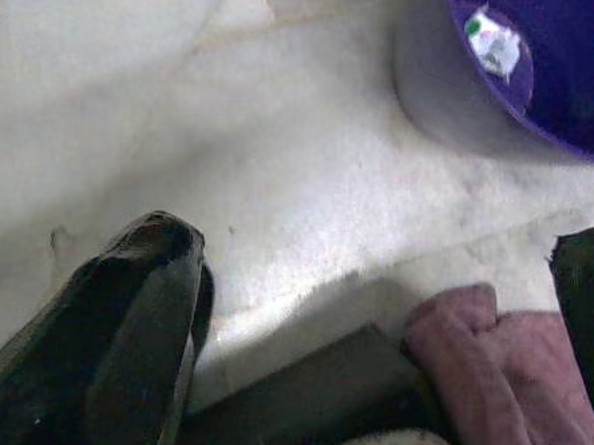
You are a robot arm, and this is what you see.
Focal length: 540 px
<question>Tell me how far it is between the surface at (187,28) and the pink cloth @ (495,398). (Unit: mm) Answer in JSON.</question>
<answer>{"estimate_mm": 479}</answer>
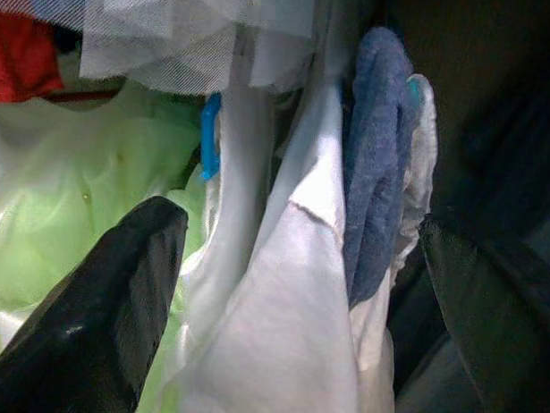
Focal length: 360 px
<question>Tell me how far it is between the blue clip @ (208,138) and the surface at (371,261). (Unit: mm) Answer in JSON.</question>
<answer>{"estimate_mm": 114}</answer>
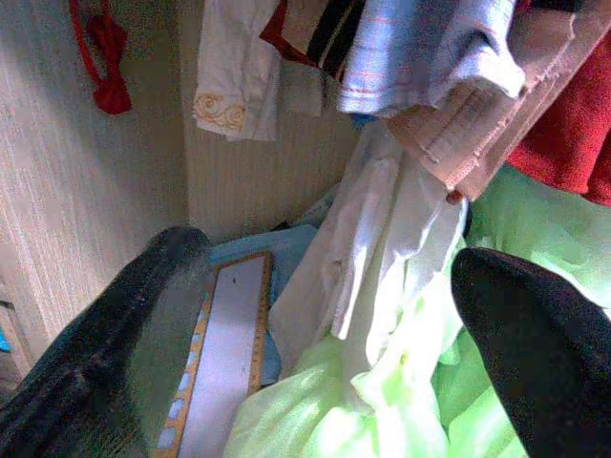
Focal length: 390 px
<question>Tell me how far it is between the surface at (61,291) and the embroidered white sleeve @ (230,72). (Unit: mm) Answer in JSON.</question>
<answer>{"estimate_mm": 309}</answer>
